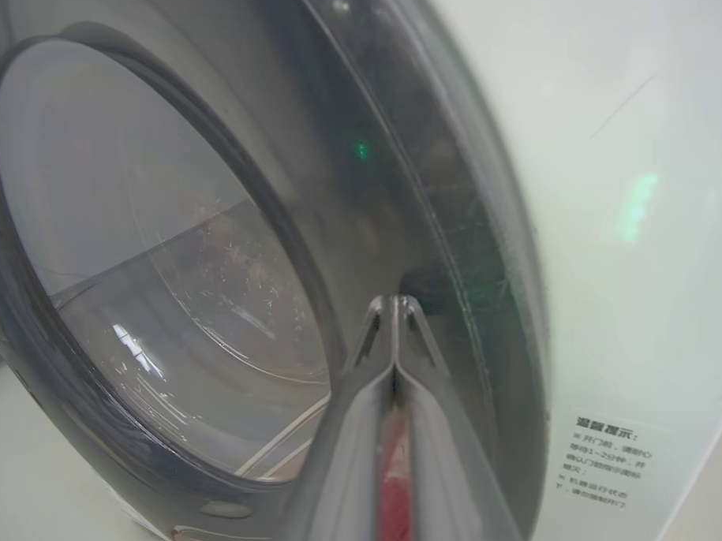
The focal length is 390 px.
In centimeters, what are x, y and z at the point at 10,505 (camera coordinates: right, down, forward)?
(-55.3, 36.9, 58.0)

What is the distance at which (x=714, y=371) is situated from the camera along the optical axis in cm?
10.8

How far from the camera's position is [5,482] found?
619 mm

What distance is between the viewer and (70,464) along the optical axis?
0.644 meters

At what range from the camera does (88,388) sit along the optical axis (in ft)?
1.001

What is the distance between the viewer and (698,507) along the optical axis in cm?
47.7

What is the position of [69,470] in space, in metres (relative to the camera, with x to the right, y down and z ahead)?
(-0.495, 0.338, 0.636)

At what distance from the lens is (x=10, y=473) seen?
63.6 cm

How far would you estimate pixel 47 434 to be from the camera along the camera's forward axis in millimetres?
707

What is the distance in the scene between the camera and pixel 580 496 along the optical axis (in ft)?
0.476

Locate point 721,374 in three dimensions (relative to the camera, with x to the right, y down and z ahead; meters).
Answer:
(0.110, 0.032, 0.108)

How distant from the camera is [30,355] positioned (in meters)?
0.302
